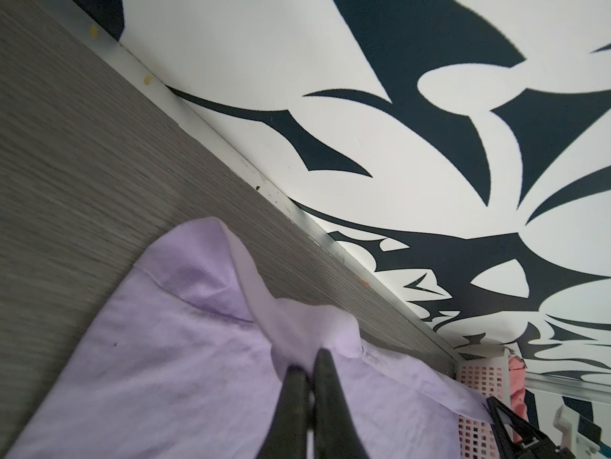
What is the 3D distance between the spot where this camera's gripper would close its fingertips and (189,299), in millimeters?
112

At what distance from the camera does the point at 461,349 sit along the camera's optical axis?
67.4 centimetres

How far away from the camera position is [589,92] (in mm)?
148

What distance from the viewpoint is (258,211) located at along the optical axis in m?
0.229

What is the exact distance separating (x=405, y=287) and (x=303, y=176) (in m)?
0.279

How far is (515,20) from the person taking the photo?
5.07 inches

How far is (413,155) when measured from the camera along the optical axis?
0.210m

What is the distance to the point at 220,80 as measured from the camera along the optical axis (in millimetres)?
192

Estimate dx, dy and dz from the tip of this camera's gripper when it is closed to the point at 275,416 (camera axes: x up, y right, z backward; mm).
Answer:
(4, -8, 30)

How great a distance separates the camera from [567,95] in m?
0.151

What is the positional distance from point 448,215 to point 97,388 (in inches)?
11.80

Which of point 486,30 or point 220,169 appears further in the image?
point 220,169

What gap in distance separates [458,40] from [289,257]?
0.196 meters

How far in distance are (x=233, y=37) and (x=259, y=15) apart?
2.4 centimetres

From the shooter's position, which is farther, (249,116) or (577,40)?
(249,116)

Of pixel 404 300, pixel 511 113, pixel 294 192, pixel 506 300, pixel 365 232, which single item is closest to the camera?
pixel 511 113

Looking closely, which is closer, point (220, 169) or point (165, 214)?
point (165, 214)

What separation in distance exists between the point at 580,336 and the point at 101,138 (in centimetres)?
70.2

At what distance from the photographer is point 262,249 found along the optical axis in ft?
0.748

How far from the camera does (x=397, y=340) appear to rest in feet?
1.329

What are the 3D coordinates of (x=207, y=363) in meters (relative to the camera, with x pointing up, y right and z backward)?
(-0.086, -0.067, -0.180)

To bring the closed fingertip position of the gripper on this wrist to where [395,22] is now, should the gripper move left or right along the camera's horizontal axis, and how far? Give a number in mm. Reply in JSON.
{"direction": "right", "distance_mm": 50}

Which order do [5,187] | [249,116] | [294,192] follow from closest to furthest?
[5,187] → [249,116] → [294,192]

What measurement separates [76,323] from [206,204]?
3.81 inches

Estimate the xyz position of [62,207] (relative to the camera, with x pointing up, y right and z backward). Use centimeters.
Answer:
(1.1, -12.6, -13.4)

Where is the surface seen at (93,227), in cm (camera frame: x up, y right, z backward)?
(0.1, -11.7, -14.2)

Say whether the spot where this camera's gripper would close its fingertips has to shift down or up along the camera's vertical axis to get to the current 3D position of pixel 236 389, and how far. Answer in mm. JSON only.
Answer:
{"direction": "down", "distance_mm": 63}
